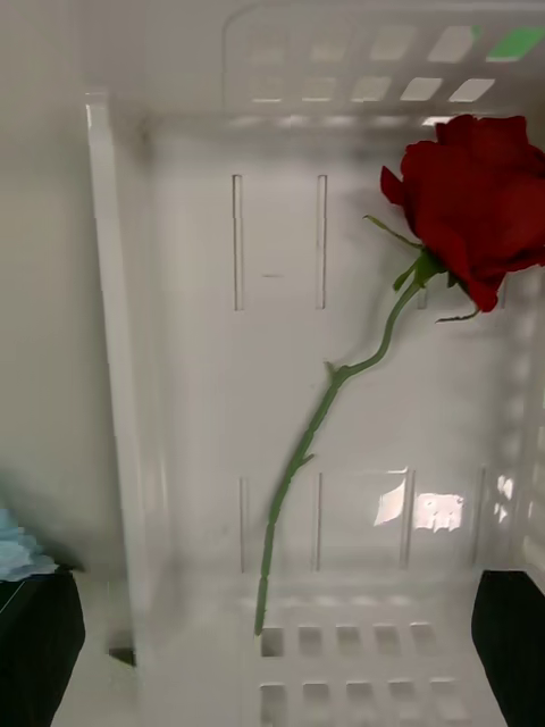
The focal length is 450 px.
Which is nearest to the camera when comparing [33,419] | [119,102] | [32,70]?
[119,102]

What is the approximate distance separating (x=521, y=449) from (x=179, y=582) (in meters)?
0.238

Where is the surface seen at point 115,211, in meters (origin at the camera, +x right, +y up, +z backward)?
(-0.074, 0.075, -0.218)

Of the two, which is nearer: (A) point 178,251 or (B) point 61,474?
(A) point 178,251

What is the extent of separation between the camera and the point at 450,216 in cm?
20.0

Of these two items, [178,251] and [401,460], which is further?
[401,460]

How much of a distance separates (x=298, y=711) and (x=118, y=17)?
339 millimetres

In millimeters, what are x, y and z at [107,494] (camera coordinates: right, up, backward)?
(-106, -87, -297)

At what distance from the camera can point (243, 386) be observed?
269 mm

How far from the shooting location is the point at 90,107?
20.8 cm

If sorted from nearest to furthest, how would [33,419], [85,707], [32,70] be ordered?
1. [32,70]
2. [33,419]
3. [85,707]

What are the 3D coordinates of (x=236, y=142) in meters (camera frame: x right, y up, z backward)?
(-0.016, 0.120, -0.239)

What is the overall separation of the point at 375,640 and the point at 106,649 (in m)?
0.195

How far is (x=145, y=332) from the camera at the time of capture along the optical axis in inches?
10.04

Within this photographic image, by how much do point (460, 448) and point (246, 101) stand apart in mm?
233

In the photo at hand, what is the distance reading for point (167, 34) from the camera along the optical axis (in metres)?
0.169

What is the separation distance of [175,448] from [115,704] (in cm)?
22.5

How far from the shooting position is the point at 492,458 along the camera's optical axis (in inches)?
11.09

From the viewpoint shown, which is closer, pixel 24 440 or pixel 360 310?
pixel 360 310

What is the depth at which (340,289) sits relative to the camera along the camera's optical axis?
25.7 cm

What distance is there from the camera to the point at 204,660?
10.79 inches

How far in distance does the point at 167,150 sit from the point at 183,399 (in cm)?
14.0

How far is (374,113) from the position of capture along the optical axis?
230 mm
